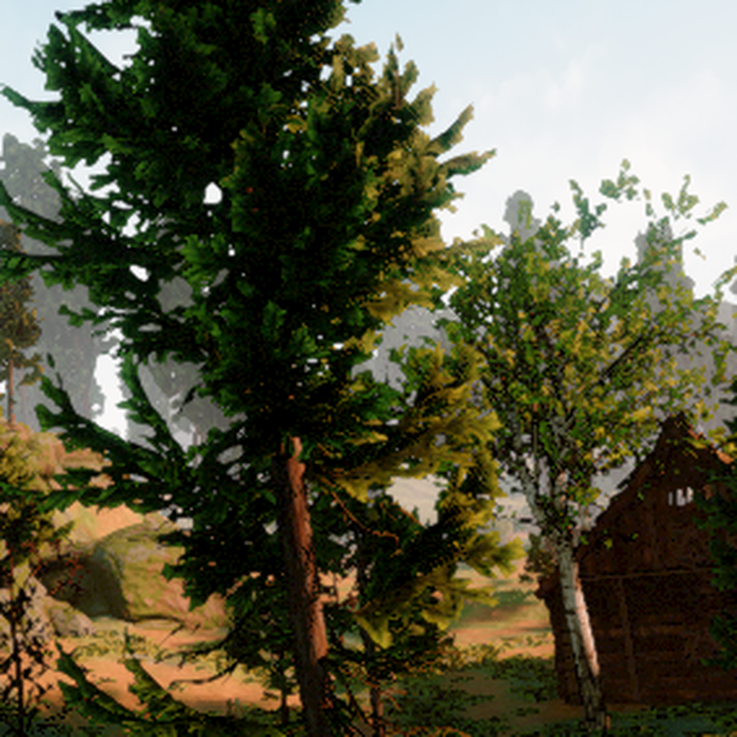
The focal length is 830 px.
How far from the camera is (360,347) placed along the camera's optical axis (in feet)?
33.2

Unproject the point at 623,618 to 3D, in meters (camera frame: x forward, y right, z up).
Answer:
(24.12, 7.50, -7.47)

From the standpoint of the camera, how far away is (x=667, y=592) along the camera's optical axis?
23849mm

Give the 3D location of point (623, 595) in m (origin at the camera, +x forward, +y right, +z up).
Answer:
(24.22, 7.51, -6.79)

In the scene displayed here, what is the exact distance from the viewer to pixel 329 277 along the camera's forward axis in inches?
439

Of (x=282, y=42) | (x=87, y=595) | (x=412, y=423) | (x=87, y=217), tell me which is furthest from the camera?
(x=87, y=595)

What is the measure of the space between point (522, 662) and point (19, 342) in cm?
4495

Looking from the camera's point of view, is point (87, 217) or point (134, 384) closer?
point (134, 384)

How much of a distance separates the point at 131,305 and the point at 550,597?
55.5 feet

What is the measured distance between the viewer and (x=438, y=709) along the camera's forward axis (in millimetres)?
25247

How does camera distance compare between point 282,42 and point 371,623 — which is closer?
point 282,42

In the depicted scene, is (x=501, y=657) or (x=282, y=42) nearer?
(x=282, y=42)

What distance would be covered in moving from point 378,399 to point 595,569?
61.6ft

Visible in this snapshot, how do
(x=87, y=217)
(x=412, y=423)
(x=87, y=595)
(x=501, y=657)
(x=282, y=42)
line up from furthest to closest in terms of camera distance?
(x=87, y=595) → (x=501, y=657) → (x=412, y=423) → (x=87, y=217) → (x=282, y=42)

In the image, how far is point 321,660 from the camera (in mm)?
11784

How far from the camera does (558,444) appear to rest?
74.7ft

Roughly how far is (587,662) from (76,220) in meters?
17.0

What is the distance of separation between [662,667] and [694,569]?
305 cm

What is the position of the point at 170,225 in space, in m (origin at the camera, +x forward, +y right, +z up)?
(14.90, -3.50, 2.43)

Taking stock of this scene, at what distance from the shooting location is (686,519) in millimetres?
24253

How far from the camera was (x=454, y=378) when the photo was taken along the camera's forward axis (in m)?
13.5

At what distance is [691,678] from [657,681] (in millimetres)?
926

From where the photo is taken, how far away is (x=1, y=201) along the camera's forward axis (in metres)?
11.9
